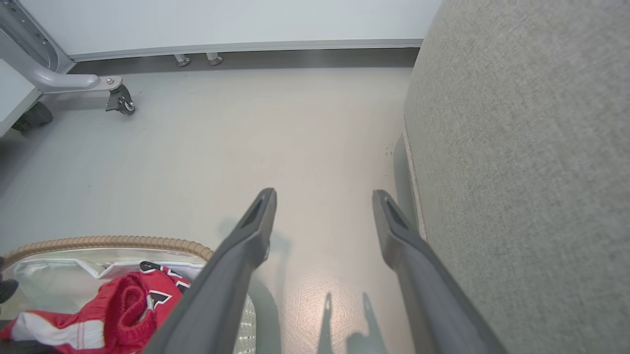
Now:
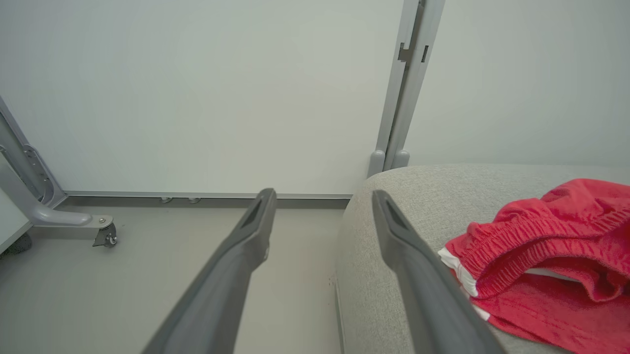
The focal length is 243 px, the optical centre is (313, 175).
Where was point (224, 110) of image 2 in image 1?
out of view
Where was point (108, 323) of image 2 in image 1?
[134, 189]
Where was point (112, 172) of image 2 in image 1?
[109, 21]
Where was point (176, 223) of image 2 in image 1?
[197, 88]
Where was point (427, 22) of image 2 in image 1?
out of view
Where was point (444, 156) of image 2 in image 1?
out of view
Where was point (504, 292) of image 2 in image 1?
out of view
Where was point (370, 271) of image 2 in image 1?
[538, 60]
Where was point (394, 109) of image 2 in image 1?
out of view
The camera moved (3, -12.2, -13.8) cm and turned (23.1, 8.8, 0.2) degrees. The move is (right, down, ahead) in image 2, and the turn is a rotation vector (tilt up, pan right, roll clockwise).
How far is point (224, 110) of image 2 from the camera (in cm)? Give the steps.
In image 1: out of view, so can't triangulate
Depth: about 59.4 cm
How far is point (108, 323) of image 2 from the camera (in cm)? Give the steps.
In image 1: (134, 189)
Lens distortion: too large to triangulate
Depth: about 49.3 cm
